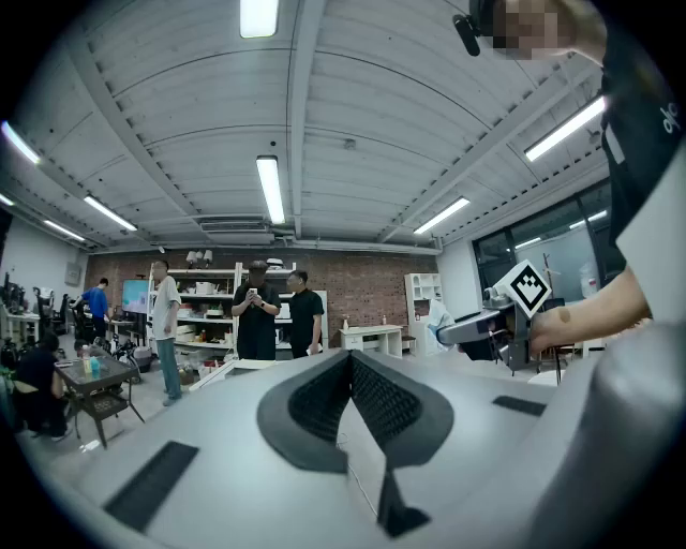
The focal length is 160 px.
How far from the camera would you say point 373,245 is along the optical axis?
11.387 ft

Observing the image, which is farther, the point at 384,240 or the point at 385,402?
the point at 384,240

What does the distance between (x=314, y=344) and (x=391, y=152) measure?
7.457ft

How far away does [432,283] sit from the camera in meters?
3.844

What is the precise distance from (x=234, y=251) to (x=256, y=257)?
21.82 inches

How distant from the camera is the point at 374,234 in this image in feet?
12.646

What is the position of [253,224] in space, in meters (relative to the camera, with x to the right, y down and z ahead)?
(-1.627, -0.861, 2.581)

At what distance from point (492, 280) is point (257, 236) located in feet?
17.021

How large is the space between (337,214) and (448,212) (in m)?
1.894

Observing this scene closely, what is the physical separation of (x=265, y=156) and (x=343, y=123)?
0.810 m

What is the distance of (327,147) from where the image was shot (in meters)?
1.519

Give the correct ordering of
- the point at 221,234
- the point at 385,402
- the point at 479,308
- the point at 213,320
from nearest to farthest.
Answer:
the point at 385,402 < the point at 213,320 < the point at 221,234 < the point at 479,308

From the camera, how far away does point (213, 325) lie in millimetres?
2561

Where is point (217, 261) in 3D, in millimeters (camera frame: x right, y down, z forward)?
(-2784, -263, 2975)

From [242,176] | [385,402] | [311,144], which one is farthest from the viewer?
[242,176]

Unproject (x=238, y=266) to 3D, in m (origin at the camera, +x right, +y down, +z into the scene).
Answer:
(-1.837, -0.116, 2.488)

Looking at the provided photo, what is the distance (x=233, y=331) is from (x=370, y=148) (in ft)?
11.032

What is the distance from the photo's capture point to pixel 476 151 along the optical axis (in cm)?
128.5

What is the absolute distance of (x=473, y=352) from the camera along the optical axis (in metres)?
0.214

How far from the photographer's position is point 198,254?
93.56 inches

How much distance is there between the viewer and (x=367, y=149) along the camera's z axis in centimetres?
156.4

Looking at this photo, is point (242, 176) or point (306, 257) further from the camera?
point (306, 257)

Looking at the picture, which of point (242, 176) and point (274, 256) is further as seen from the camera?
point (274, 256)
